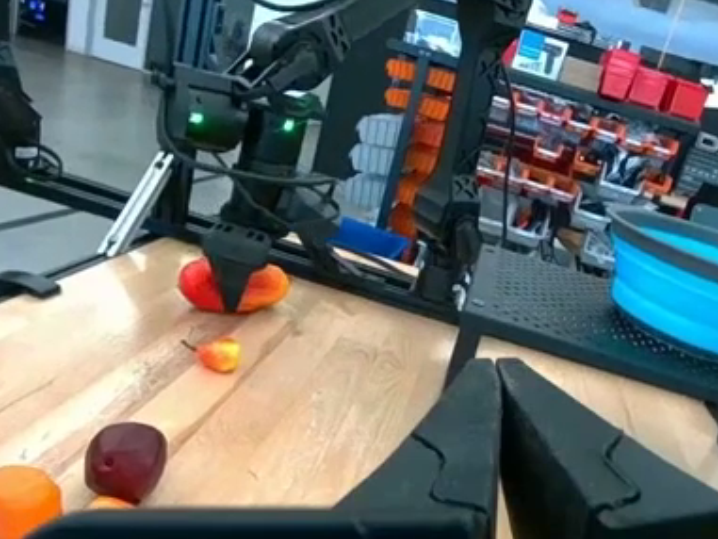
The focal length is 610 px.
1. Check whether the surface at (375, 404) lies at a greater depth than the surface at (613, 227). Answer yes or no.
yes
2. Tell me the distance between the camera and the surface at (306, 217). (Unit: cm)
63.8 centimeters
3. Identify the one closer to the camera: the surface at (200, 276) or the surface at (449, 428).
the surface at (449, 428)
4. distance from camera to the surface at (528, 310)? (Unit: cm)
48.9 centimeters
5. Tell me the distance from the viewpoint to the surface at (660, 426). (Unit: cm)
65.8 centimeters
